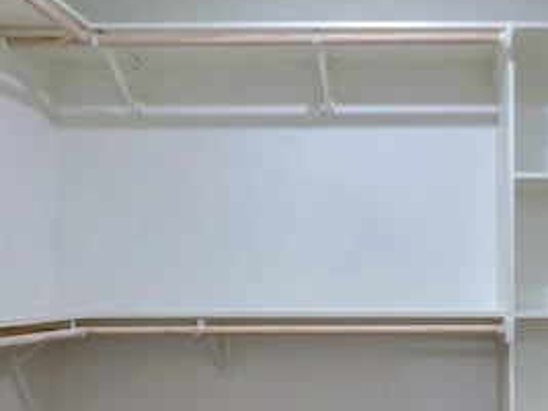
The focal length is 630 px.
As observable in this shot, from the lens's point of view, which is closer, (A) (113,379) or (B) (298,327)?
(B) (298,327)

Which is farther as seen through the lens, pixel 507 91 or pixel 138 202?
pixel 138 202

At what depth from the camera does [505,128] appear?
6.93 ft

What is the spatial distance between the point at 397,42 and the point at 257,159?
70 cm

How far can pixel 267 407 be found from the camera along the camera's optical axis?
95.9 inches

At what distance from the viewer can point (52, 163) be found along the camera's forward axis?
2.68 meters

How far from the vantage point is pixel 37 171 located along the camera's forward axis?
258 centimetres

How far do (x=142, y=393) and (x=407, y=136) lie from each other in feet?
4.73

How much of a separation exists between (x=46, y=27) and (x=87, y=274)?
89cm

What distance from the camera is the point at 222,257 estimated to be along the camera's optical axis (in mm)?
2524

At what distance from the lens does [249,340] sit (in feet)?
8.06

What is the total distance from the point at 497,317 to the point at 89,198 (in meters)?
1.64

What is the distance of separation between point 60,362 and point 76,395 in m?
0.14

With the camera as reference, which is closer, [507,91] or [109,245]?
[507,91]

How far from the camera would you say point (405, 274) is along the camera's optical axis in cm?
238

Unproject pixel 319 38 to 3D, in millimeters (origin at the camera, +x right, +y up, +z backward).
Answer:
(168, 558, -2237)

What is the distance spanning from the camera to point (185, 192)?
258 centimetres

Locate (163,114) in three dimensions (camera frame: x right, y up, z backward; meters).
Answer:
(-0.41, 0.34, -2.64)

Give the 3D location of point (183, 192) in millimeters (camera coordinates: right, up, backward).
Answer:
(-332, 38, -2585)

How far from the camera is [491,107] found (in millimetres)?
2382

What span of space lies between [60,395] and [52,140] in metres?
0.99
